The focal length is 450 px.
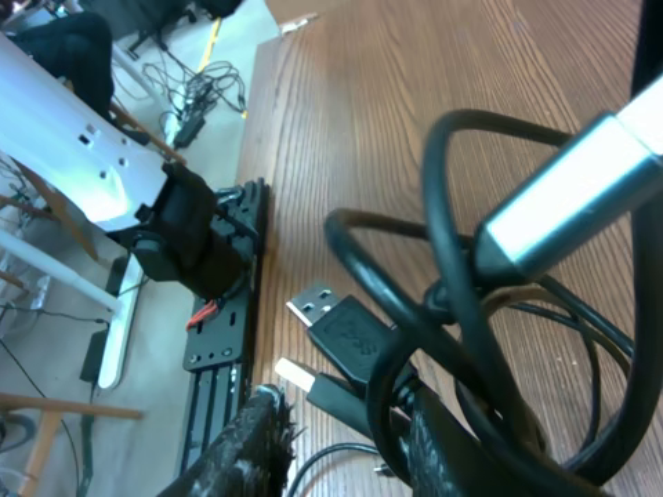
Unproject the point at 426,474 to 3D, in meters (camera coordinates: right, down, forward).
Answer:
(0.017, 0.040, 0.078)

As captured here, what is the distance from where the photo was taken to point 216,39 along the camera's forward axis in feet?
10.802

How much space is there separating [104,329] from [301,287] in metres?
1.580

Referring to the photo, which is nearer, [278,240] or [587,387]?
[587,387]

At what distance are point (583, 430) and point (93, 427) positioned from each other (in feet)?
5.360

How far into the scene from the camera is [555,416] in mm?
309

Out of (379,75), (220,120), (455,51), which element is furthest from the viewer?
(220,120)

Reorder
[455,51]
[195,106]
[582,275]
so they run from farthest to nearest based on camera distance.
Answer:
[195,106], [455,51], [582,275]

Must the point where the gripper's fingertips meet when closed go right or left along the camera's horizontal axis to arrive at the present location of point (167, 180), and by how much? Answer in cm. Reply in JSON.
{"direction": "left", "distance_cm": 13.9}

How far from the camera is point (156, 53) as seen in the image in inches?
139.72

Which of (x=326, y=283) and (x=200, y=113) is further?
(x=200, y=113)

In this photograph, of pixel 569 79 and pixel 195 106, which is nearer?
pixel 569 79

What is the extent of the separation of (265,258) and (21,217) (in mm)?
2515

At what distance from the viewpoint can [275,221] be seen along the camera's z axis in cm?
55.2

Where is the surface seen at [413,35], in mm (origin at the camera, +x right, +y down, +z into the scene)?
(123, -318, 659)

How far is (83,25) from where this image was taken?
5.721ft

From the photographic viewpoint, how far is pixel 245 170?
64.1 centimetres

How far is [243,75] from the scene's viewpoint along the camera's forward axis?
2.757 metres

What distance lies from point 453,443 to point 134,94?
363.1 cm

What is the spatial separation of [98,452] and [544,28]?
165.1 cm

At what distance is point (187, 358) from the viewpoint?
45.1cm

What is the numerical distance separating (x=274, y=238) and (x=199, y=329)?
5.32 inches

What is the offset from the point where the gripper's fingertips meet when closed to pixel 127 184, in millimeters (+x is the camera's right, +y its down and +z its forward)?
(-158, -83, 250)

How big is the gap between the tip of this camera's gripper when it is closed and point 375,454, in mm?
285

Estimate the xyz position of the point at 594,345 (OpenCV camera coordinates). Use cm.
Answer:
(19.7, 7.3, 32.3)

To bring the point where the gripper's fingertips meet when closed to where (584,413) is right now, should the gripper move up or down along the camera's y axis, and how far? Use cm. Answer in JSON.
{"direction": "down", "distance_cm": 8.1}

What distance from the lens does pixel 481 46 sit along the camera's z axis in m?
0.579
